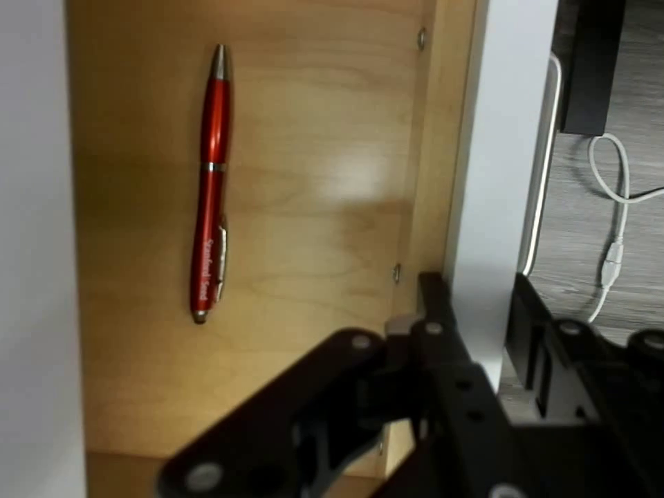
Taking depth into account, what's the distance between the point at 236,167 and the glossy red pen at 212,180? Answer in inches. About 0.5 inches
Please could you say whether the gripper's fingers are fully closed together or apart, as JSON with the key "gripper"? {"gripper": "apart, with the white edge of the drawer between the fingers"}
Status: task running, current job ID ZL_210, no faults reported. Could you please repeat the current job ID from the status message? The job ID is ZL_210.
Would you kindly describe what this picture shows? A red pen with silver trim lies in what looks like an open wooden drawer, while a black gripper holds the drawer's white front edge.
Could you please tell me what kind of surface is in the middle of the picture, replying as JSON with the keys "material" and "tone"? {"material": "wood or wood-look", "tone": "light brown"}
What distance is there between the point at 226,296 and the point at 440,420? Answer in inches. About 7.5 inches
